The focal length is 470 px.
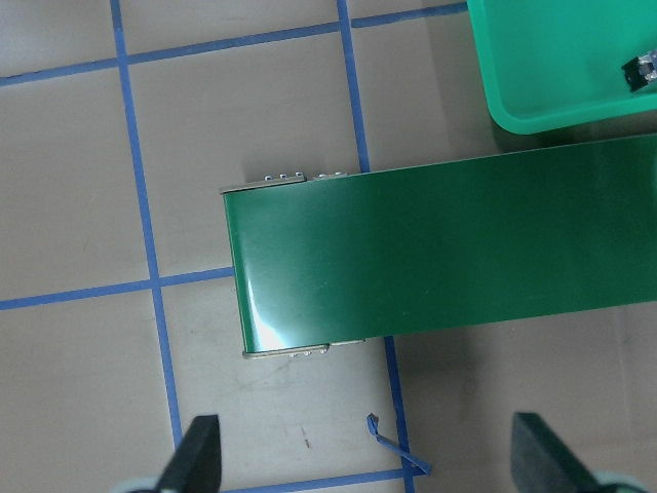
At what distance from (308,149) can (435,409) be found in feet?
1.010

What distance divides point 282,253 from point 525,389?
0.971ft

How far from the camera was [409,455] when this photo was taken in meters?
0.504

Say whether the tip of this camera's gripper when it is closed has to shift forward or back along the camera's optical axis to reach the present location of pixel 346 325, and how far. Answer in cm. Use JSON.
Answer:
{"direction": "forward", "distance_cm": 27.4}

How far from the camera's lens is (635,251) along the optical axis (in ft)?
1.396

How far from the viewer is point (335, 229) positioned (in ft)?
1.420

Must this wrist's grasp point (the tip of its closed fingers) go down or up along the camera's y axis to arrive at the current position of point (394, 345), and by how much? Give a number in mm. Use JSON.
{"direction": "down", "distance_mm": 48}

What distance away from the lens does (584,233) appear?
0.427 m

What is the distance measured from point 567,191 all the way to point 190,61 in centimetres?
40.1

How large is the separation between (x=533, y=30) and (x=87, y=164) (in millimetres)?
493

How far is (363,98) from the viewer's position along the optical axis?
50.2cm

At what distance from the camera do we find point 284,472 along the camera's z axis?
20.13 inches

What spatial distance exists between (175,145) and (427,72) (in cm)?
27.9

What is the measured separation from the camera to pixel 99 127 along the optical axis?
20.14 inches

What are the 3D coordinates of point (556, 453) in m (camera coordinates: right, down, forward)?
(0.057, 0.053, 0.120)

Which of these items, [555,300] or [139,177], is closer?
[555,300]

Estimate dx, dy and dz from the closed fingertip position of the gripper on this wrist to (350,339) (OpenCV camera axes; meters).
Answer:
(0.004, 0.027, 0.274)

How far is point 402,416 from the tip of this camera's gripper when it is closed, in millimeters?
372

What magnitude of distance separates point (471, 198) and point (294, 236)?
164mm

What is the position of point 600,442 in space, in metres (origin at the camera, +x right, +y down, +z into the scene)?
(0.283, 0.208, 0.500)

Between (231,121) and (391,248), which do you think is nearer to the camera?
(391,248)

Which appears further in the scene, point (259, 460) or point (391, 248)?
point (259, 460)

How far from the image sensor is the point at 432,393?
1.656ft

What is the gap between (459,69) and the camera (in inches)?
19.61

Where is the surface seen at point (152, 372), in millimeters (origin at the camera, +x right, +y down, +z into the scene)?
(-195, 137, 514)
